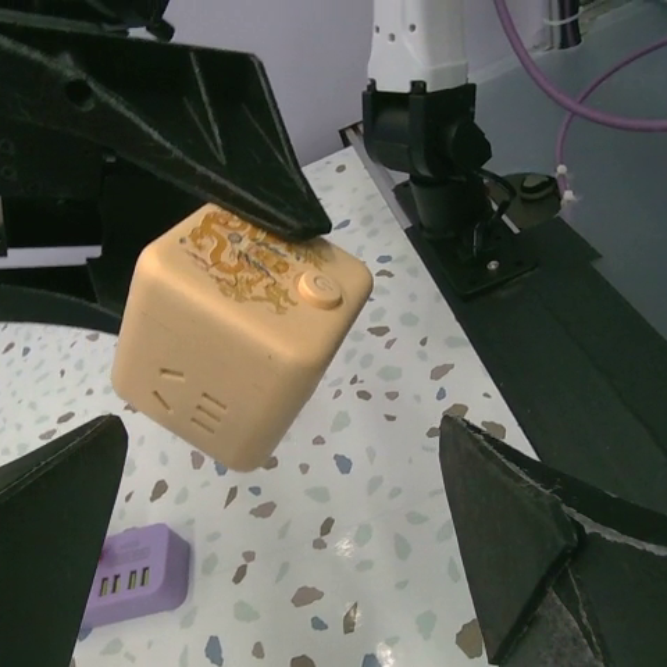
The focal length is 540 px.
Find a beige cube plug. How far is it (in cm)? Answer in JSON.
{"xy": [238, 318], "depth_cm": 13.3}
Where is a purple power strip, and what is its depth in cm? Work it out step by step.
Location: (142, 577)
Opposite edges: (124, 532), (142, 615)
Size in the image = sqrt((142 - 124)^2 + (615 - 532)^2) = 85 px
True size: about 5.6 cm
Depth = focal length * true size / size in the image = 540 * 5.6 / 85 = 35.6 cm
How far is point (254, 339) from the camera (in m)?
0.133
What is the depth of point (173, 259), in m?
0.137
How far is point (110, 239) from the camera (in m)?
0.220
